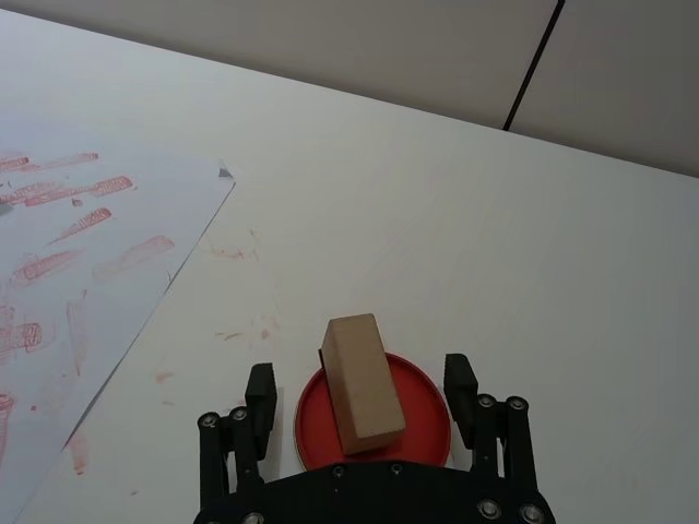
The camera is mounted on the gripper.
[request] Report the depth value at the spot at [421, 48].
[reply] 315 mm.
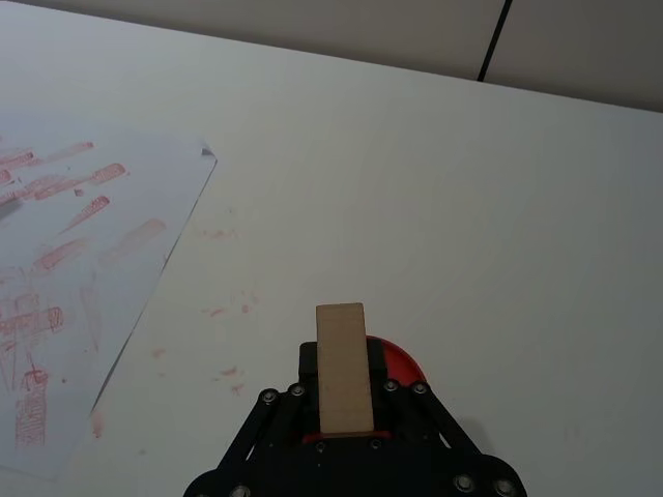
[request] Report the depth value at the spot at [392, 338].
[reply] 215 mm.
